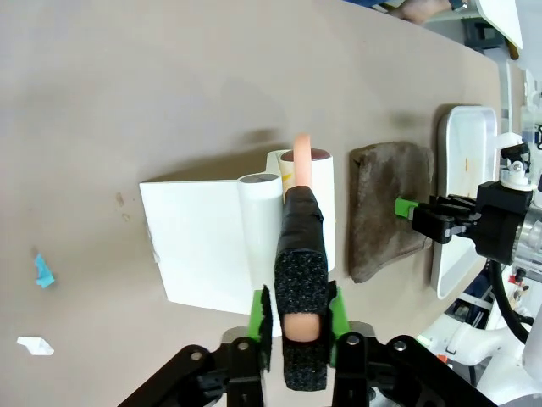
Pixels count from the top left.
At what distance from the camera does the point at (208, 42) appear? Reply in plain English.
Answer:
I'd estimate 22.0cm.
distance from camera to the point at (465, 317)? Reply in plain English.
Answer:
Its depth is about 195.0cm.
Need depth of the point at (174, 371) from the camera. Reply in plain English.
Answer:
Maybe 8.2cm.
From the camera, how far is the point at (74, 175)? Reply in plain English.
Answer:
The point at (74, 175) sits about 18.7cm away.
Estimate how far from the lens the point at (139, 331) is. Reply in plain English.
Answer:
It's 23.7cm away.
